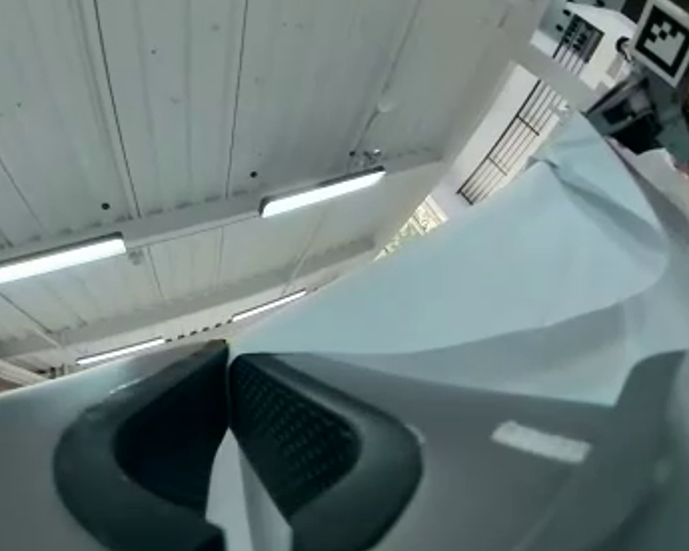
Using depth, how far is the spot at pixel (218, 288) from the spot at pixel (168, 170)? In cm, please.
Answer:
Approximately 239cm.
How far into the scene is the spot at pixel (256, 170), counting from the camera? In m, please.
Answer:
Around 2.20m.
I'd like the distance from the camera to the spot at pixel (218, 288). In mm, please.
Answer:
The camera is 3821mm from the spot at pixel (218, 288).
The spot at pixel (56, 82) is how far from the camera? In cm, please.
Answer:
Around 75cm.
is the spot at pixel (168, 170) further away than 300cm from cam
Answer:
No.
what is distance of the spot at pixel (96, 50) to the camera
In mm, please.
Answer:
I'd say 771mm.
